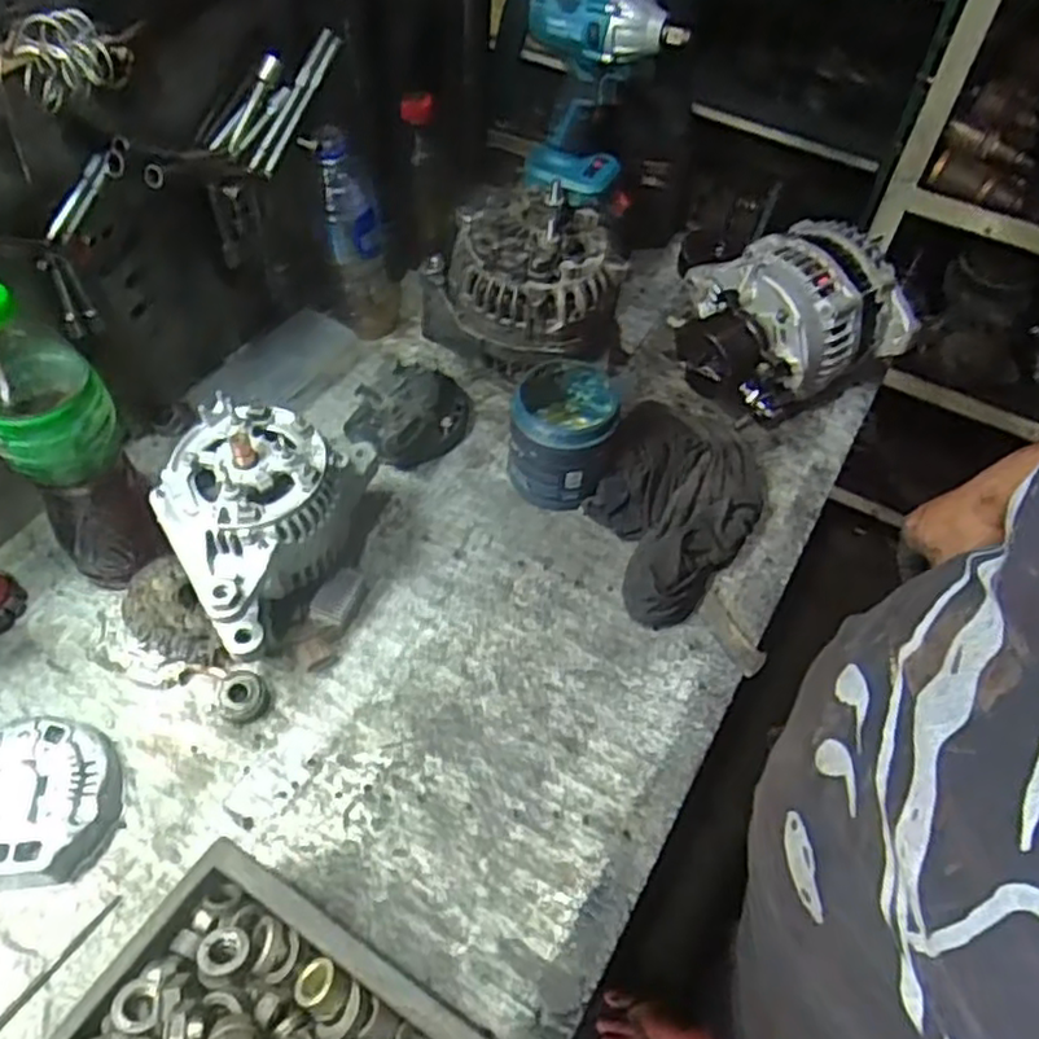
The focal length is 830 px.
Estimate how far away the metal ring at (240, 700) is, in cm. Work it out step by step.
Edges: (242, 670), (242, 724)
True size ≈ 4.1 cm
Size in pixels = 724 - 670 = 54 px
Distance = focal length * true size / size in pixels = 830 * 4.1 / 54 = 63.0 cm
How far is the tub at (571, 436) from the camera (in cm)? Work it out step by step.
Edges: (564, 360), (564, 511)
True size ≈ 13.3 cm
Size in pixels = 511 - 360 = 151 px
Distance = focal length * true size / size in pixels = 830 * 13.3 / 151 = 73.1 cm
